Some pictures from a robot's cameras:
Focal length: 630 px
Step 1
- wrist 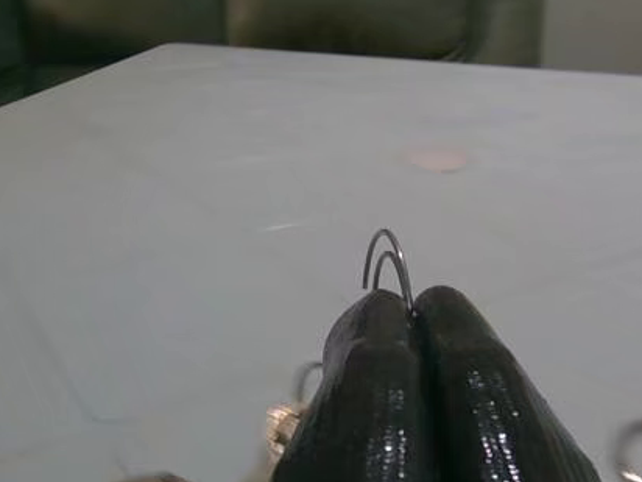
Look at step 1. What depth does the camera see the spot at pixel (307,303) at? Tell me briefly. Depth: 25.8 cm.
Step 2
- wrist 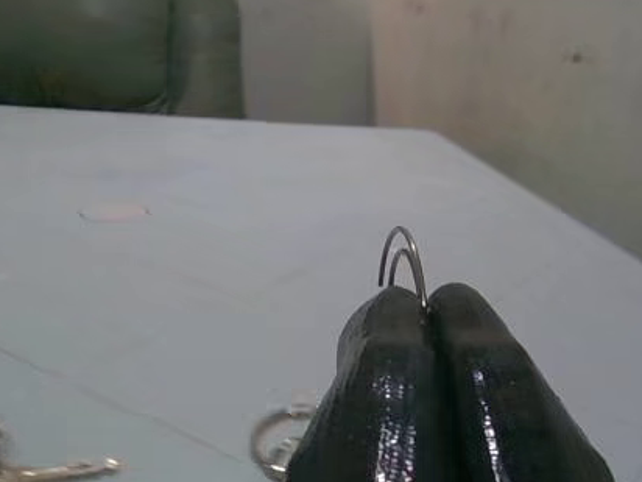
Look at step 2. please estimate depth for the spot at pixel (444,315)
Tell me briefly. Somewhere near 8.6 cm.
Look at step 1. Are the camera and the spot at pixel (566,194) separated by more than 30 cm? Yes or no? Yes
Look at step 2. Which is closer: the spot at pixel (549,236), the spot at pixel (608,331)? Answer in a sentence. The spot at pixel (608,331) is nearer the lens.
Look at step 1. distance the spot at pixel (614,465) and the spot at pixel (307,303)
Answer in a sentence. That's roughly 13.0 cm.
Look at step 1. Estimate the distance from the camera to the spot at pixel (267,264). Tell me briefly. Looks like 29.2 cm.
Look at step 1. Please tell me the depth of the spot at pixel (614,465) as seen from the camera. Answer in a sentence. That's 17.0 cm.
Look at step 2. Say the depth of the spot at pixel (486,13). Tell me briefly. Depth: 105.9 cm.
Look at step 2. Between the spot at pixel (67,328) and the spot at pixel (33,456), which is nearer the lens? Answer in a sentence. The spot at pixel (33,456) is the nearer one.
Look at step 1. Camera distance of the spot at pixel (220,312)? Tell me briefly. About 25.3 cm from the camera.
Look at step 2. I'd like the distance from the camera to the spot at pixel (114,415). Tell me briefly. Roughly 26.7 cm.
